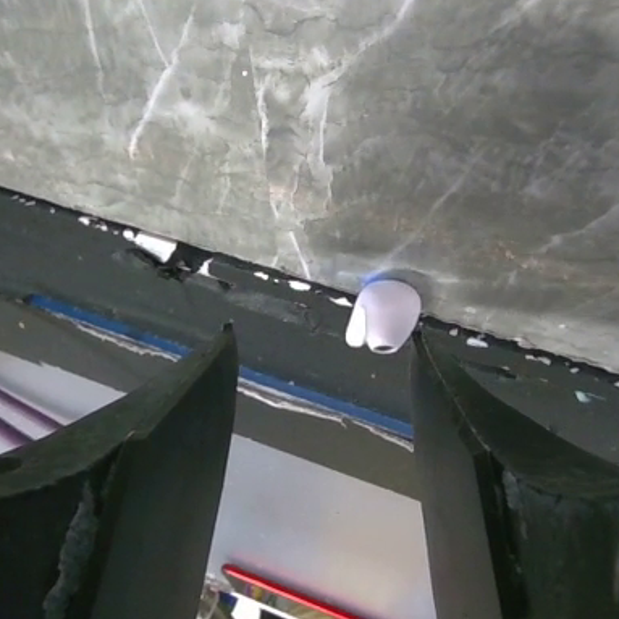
distance left right from fingers to the tiny white plastic earbud in millimeters? Roughly is fine.

16 mm right

What depth does the camera see the tiny white plastic earbud at in millimeters? Roughly is fine.

160 mm

